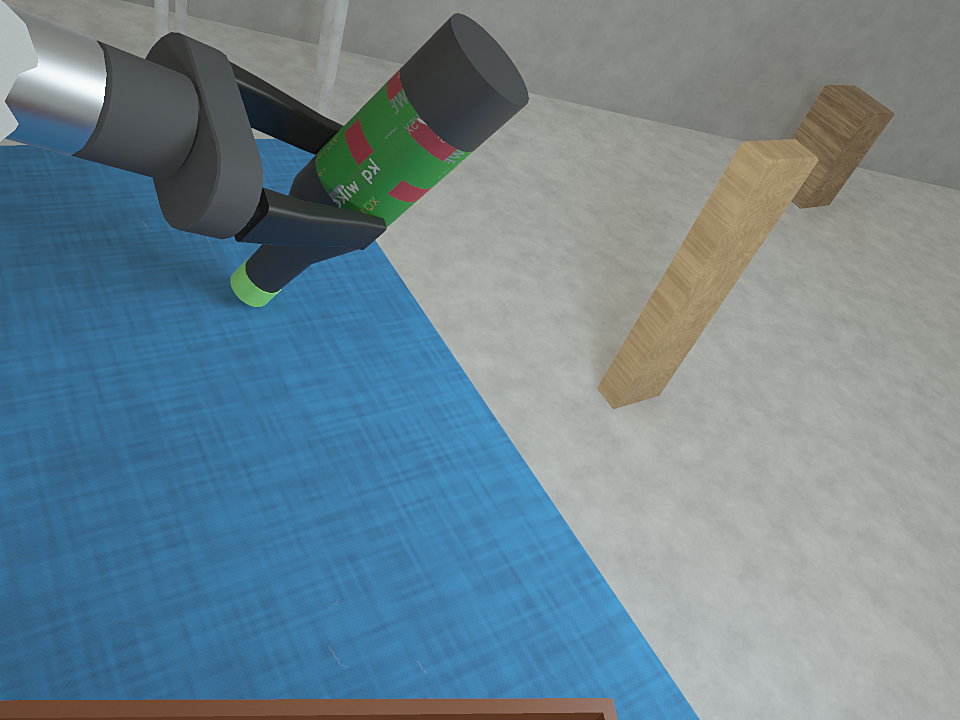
Question: how far is it the spot at pixel <559, 211> to the bottle at <399, 144>
[millimetres] Digits only.
Answer: 1765

Question: How much greater is the camera distance to the spot at pixel <939, 287> than to the spot at pixel <200, 87> in millimetres? Digits only.
Answer: 2146

Question: Estimate depth: the bottle at <399, 144>. [millimetres] Digits only.
Answer: 420

Question: Estimate how far from the lens the spot at pixel <559, 211> is. [millimetres] Digits only.
Answer: 2140

Question: Let me know the depth of the spot at pixel <309, 215>. [millimetres] Digits only.
Answer: 401

